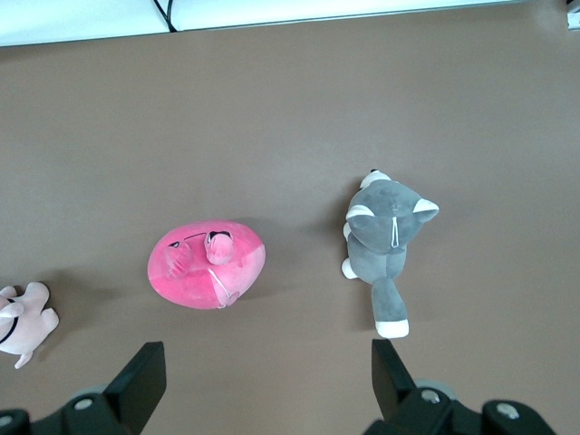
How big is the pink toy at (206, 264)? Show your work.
True size: about 18.1 cm
Edge pixels: (148, 264), (263, 264)
Apparent size = 263 - 148 = 115 px
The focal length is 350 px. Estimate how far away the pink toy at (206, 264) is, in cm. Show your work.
Distance = focal length * true size / apparent size = 350 * 18.1 / 115 = 55.1 cm
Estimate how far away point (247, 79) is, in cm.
65.1
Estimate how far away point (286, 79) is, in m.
0.654
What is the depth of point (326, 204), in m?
0.665
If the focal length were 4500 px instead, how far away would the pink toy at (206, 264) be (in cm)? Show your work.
Distance = focal length * true size / apparent size = 4500 * 18.1 / 115 = 708.3 cm
